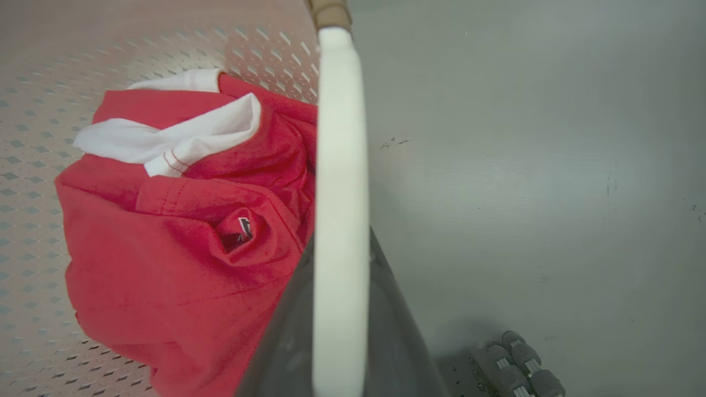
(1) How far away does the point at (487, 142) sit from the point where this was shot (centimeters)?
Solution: I'd say 31.4 cm.
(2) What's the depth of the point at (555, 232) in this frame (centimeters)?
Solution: I'd say 29.6 cm.
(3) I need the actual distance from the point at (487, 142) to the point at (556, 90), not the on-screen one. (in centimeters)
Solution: I'd say 9.2 cm.
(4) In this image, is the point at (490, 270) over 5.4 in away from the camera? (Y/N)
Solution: Y
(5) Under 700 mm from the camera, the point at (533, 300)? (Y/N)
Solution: Y
